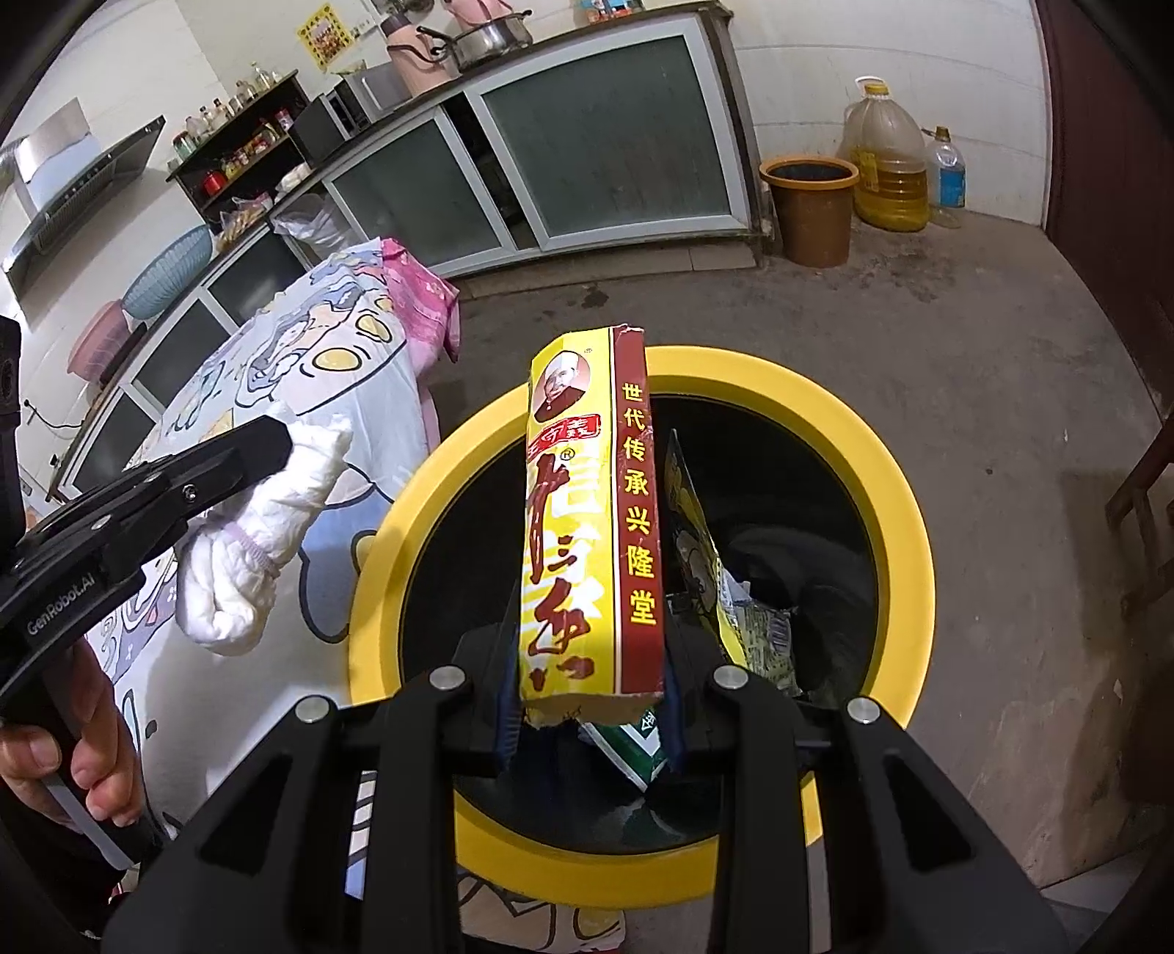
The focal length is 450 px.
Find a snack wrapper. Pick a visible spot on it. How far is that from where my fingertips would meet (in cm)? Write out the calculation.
Where the fingertips would meet: pixel (591, 601), depth ~ 12.9 cm
Snack wrapper: pixel (593, 601), depth ~ 8.9 cm
Forward = object depth - fingertip depth = 8.9 - 12.9 = -4.0 cm
Right of the fingertips ~ 0.0 cm
Down from the fingertips ~ -1.1 cm
Distance = sqrt(forward**2 + right**2 + down**2) = sqrt((-4.0)**2 + 0.0**2 + (-1.1)**2) = 4.1 cm
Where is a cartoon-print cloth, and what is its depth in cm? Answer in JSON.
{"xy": [348, 339], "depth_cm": 38.4}
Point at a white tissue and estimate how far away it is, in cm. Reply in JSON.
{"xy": [234, 558], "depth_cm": 10.1}
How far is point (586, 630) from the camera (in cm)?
8.5
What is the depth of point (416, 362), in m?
0.489
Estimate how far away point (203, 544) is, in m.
0.095
